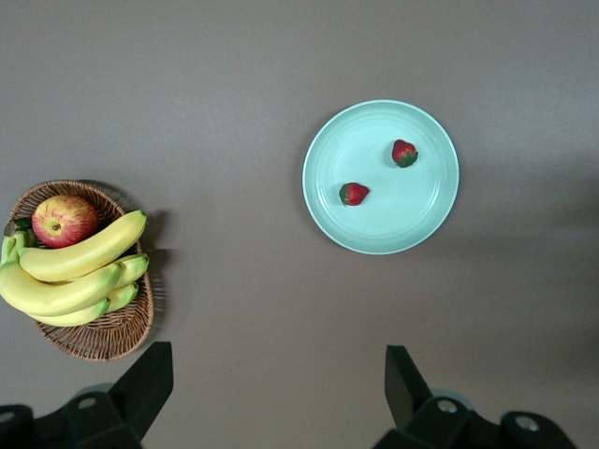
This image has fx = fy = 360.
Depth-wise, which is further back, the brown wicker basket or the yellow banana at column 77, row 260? The brown wicker basket.
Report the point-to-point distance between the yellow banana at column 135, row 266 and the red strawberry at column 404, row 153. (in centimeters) Approximately 38.3cm.
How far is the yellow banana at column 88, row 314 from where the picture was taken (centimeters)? Approximately 48.1cm.
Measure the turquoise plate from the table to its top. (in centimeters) Approximately 2.0cm.
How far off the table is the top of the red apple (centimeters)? Approximately 7.6cm.
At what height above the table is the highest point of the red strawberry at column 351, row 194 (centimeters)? Approximately 3.3cm.
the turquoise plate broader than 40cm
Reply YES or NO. NO.
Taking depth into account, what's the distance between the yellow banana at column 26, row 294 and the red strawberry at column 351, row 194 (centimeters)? Approximately 43.7cm.
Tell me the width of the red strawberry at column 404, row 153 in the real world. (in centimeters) Approximately 2.9cm.
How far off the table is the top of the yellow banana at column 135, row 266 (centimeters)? Approximately 6.6cm.
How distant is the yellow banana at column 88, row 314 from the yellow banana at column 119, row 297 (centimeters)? Approximately 4.2cm.
